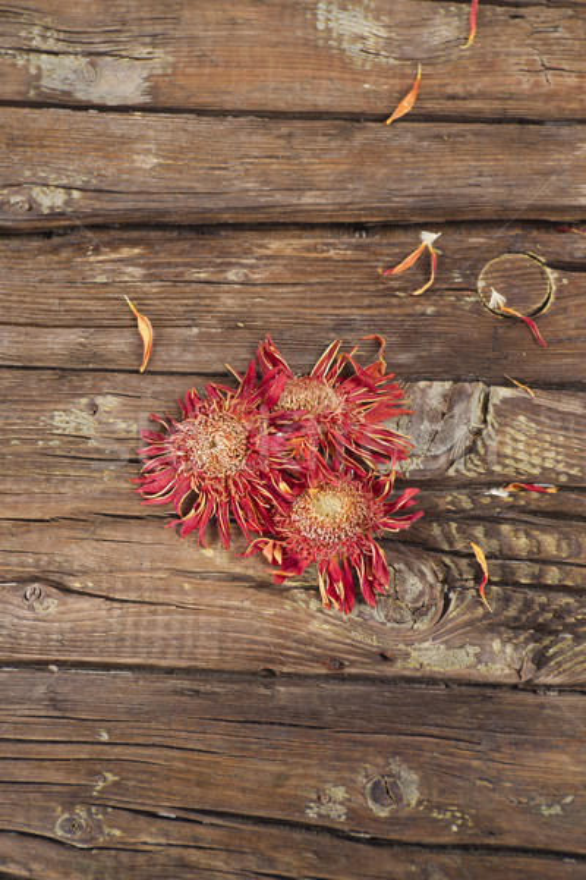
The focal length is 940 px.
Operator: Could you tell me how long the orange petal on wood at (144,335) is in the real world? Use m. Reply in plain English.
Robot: A ruler laid along the orange petal on wood at (144,335) would read about 0.04 m.
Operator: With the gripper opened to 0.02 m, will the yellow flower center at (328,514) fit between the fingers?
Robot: No
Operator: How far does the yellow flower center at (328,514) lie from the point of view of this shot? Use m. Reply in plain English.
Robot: The photo places the yellow flower center at (328,514) at a depth of 0.43 m.
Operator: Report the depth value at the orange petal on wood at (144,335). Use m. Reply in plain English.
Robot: The range from the camera to the orange petal on wood at (144,335) is 0.45 m.
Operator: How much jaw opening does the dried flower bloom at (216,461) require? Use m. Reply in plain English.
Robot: The real-world width of the dried flower bloom at (216,461) is close to 0.09 m.
